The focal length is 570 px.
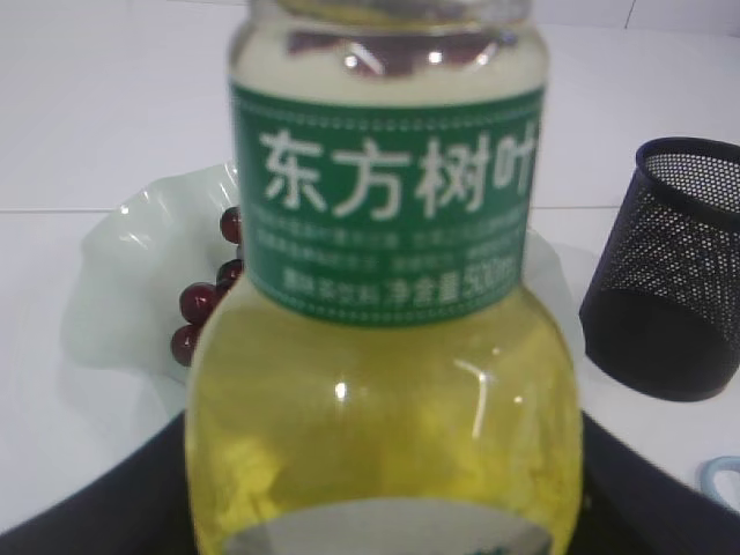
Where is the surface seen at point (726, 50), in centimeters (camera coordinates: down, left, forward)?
(-33.5, -57.4, 92.4)

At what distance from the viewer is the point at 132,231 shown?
0.27 metres

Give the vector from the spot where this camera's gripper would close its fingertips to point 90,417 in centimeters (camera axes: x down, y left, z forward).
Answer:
(3.5, 11.9, 11.8)

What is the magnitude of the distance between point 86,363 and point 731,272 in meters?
0.25

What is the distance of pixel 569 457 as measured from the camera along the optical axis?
0.08m

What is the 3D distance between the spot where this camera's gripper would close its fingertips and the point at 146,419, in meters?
0.16

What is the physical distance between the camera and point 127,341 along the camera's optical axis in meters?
0.22

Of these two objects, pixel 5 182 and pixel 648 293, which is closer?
pixel 648 293

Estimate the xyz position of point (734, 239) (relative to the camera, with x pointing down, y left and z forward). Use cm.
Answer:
(-0.7, -14.7, 23.1)

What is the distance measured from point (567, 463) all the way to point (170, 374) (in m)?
0.19

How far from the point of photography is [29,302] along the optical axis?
293mm

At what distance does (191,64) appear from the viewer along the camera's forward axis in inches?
24.47

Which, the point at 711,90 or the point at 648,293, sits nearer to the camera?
the point at 648,293

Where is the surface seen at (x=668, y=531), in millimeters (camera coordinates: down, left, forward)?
(31, -34, 65)

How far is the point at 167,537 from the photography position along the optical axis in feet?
0.23

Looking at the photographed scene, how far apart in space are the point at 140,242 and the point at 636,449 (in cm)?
24.3

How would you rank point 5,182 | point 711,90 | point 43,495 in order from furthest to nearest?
point 711,90
point 5,182
point 43,495

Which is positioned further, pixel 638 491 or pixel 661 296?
pixel 661 296

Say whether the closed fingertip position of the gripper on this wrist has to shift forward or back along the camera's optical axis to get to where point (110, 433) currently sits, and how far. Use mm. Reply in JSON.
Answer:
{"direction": "forward", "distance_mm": 113}

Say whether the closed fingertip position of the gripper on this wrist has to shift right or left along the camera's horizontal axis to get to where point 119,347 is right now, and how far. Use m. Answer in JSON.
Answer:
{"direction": "left", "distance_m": 0.097}

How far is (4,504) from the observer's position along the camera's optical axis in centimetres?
20.5

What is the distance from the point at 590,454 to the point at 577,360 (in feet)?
0.71

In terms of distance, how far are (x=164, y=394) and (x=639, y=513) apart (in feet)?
0.60

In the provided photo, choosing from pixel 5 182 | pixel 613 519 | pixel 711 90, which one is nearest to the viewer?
pixel 613 519

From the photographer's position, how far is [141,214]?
274 mm

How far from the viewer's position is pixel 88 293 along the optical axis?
0.22 metres

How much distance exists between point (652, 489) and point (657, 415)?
222mm
